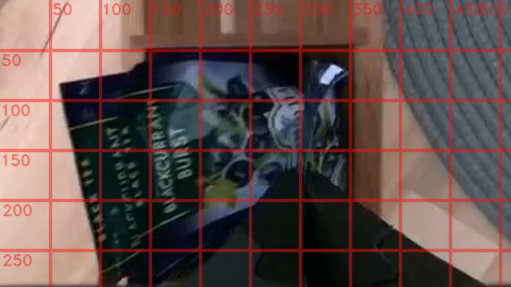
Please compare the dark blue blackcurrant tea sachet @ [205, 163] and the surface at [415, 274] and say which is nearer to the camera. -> the surface at [415, 274]
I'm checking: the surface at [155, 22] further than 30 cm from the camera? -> nope
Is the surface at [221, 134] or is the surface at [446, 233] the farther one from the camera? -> the surface at [446, 233]
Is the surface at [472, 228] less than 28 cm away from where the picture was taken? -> yep
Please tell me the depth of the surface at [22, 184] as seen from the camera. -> approx. 20.5 cm
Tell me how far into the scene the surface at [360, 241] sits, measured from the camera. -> approx. 7.1 cm
